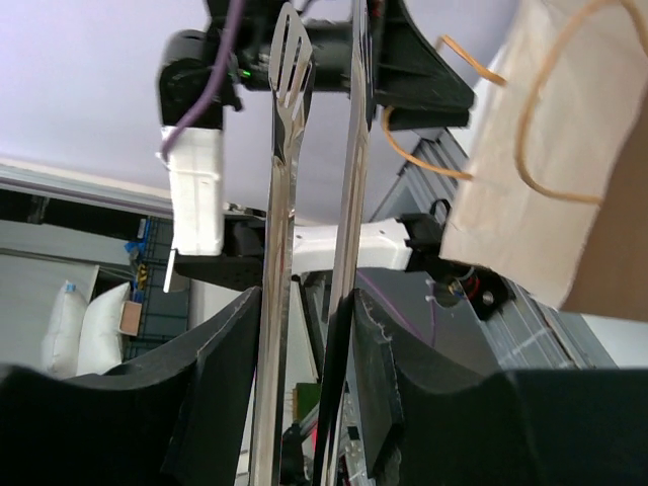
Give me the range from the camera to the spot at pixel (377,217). 0.955 metres
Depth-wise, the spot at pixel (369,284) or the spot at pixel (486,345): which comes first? the spot at pixel (486,345)
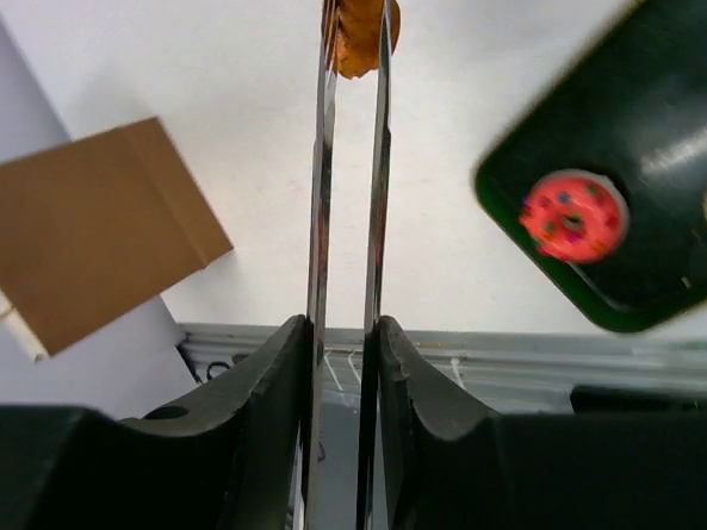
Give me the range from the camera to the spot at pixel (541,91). 0.332 metres
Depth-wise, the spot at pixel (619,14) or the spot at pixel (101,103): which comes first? the spot at pixel (619,14)
